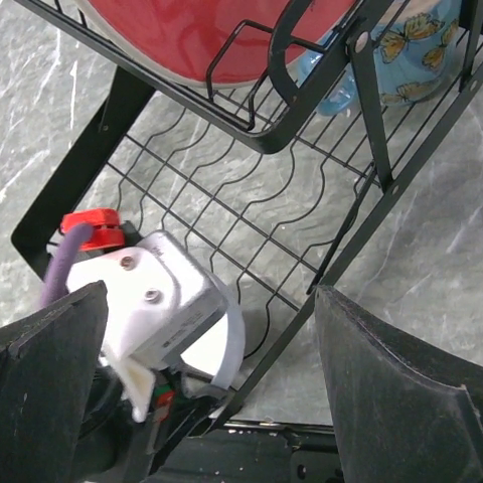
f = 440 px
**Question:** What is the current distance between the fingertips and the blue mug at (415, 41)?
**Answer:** 24.4 cm

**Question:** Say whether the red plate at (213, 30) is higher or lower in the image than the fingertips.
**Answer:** higher

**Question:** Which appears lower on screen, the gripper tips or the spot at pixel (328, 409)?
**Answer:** the spot at pixel (328, 409)

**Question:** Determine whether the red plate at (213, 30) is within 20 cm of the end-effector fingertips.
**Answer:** yep

